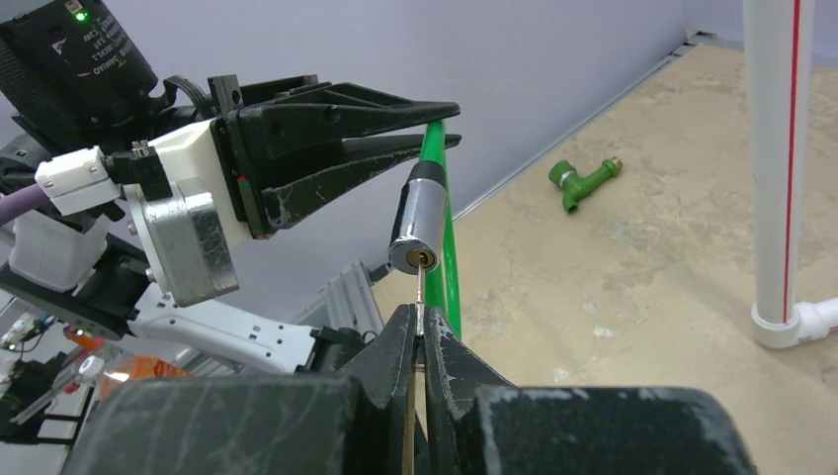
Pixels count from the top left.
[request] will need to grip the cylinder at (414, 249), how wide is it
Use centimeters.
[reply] Probably around 2.0 cm.
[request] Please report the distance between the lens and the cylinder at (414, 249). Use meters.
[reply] I'd say 0.169 m.
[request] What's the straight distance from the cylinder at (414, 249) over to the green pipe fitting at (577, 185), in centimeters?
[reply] Best guess: 51.5 cm.
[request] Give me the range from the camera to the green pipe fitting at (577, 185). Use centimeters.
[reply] Estimated at 62.5 cm.
